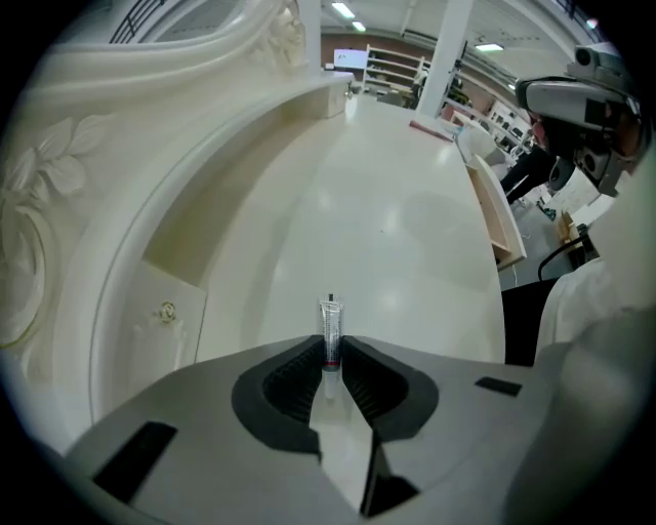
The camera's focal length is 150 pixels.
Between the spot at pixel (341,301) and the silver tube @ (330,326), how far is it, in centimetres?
It's about 2.2 cm.
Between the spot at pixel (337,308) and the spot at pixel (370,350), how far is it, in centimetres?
It's about 4.8 cm.
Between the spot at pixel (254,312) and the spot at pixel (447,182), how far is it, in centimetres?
It's about 31.2 cm.
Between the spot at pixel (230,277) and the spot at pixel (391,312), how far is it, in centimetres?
It's about 14.8 cm.
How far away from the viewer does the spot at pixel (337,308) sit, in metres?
0.122 m.
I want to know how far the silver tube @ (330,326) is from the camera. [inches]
That's 4.6 in.
